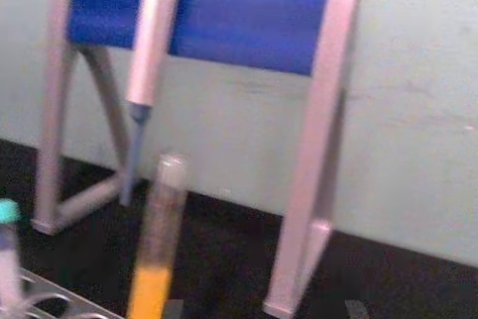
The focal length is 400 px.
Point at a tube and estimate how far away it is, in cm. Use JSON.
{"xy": [154, 258], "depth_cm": 21.2}
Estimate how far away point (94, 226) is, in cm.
46.1
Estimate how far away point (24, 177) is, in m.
0.557
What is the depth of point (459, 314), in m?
0.373
